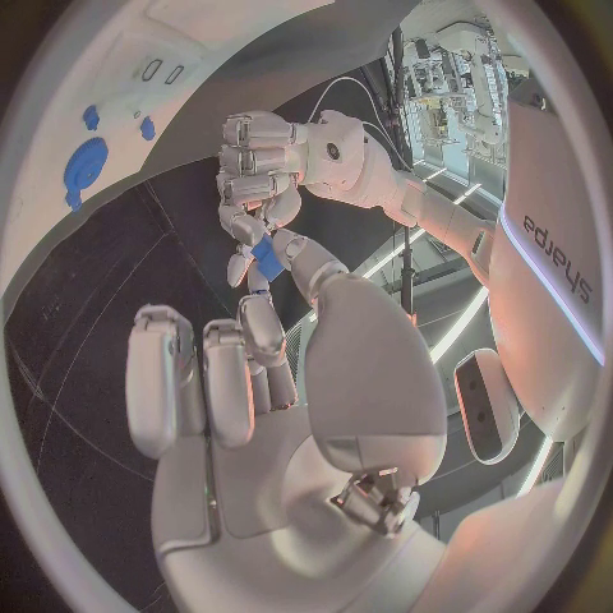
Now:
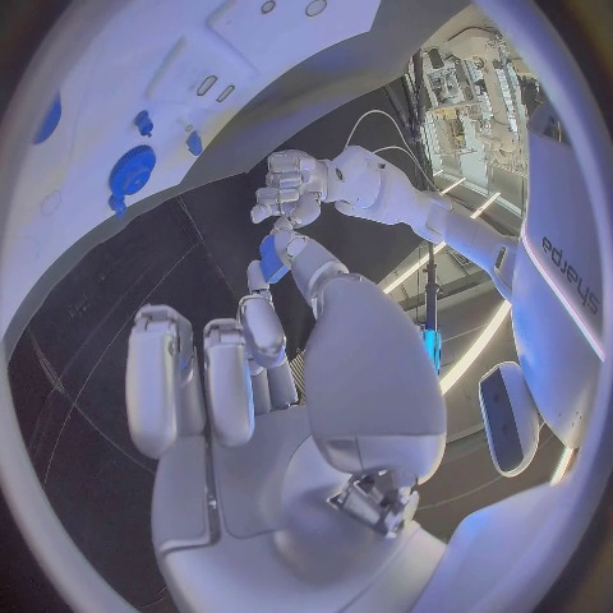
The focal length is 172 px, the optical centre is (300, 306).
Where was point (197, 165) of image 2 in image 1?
[156, 150]
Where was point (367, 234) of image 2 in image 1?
[343, 219]
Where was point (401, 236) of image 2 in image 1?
[378, 220]
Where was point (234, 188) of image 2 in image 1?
[205, 173]
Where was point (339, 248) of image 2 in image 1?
[314, 233]
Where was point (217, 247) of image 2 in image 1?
[189, 234]
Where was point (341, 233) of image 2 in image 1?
[317, 217]
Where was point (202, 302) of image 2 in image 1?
[174, 292]
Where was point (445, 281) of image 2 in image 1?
[423, 267]
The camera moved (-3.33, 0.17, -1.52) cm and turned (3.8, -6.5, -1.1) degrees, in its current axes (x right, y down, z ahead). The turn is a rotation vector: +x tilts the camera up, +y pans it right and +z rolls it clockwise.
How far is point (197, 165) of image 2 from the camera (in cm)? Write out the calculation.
Match in image 1: (156, 150)
Lens distortion: too large to triangulate
Depth ≈ 25.2 cm
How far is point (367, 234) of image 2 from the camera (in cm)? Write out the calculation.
Match in image 1: (343, 219)
Lens distortion: too large to triangulate
Depth ≈ 106.9 cm
